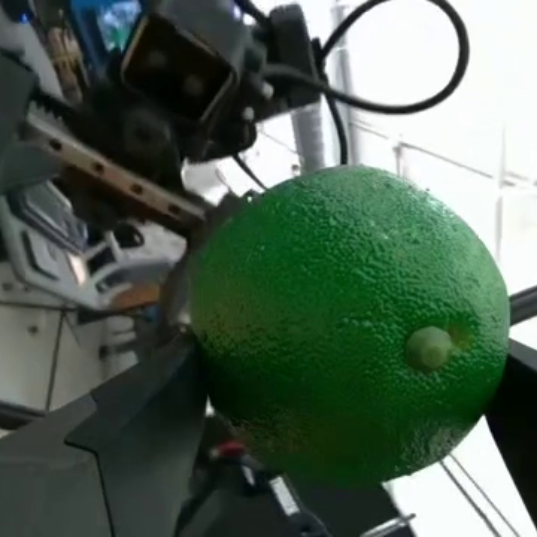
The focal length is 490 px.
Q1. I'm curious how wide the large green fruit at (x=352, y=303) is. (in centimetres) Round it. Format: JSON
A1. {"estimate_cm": 6}

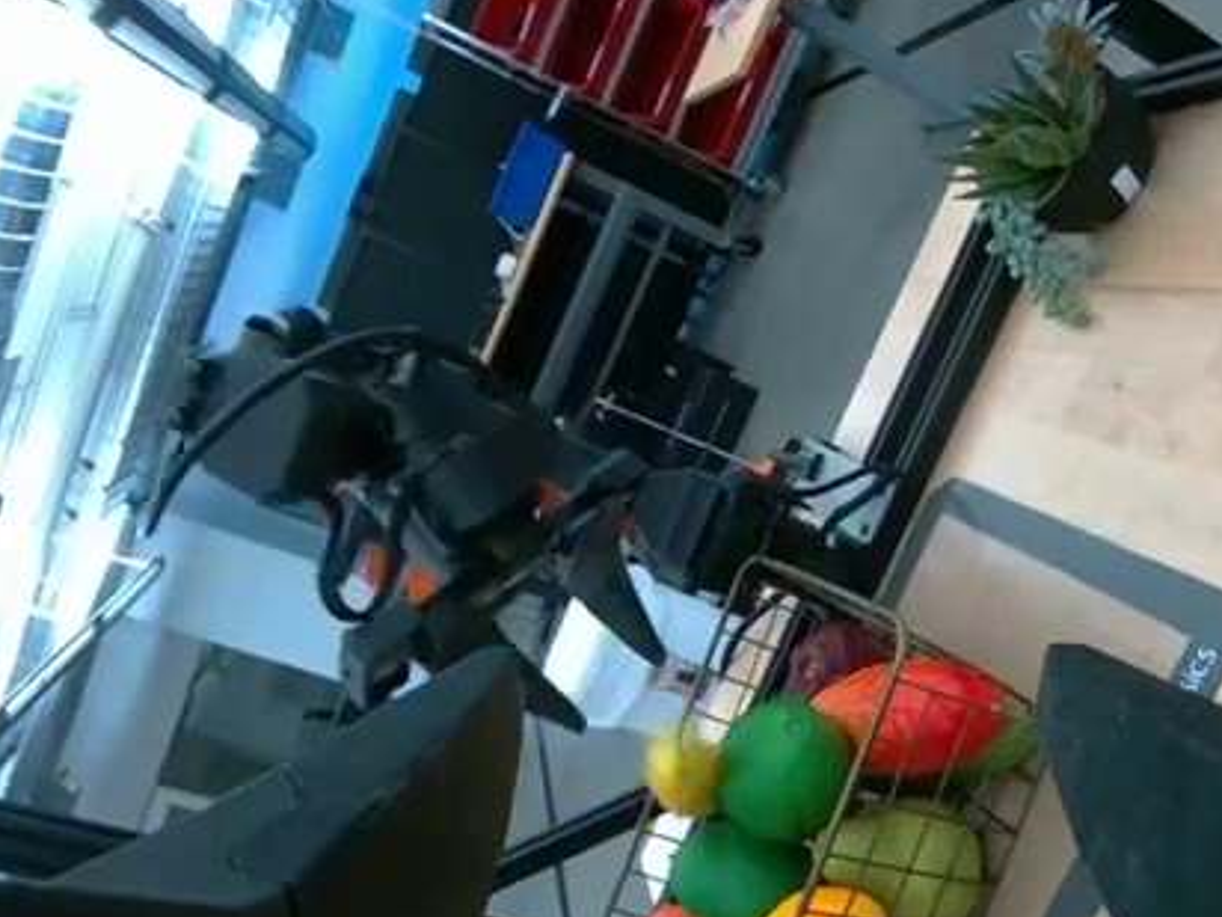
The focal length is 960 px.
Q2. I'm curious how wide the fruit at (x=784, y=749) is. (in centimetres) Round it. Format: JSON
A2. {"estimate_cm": 6}

